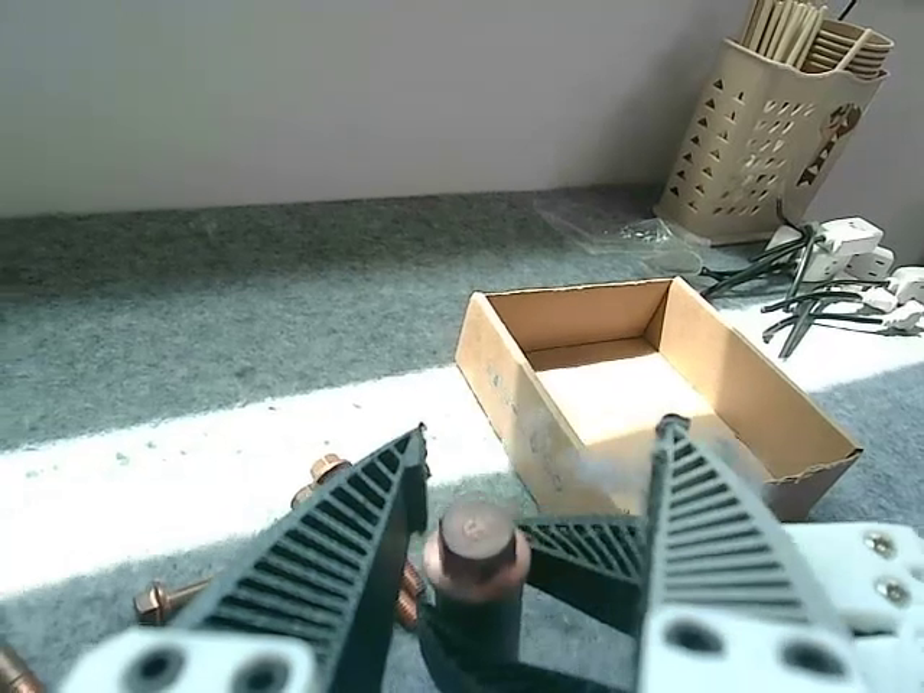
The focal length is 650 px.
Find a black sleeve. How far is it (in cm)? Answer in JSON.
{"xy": [475, 625], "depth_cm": 12.5}
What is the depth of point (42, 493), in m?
0.271
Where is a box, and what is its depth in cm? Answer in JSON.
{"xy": [724, 368], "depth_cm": 38.9}
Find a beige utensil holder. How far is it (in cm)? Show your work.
Position in the image: (765, 123)
Edges: (724, 243), (800, 71)
Apparent size = √((800 - 724)² + (243 - 71)²) = 188 px
True size ≈ 14.8 cm
Distance from the camera = focal length × true size / apparent size = 650 × 14.8 / 188 = 51.2 cm
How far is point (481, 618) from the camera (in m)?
0.124
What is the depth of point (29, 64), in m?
0.364
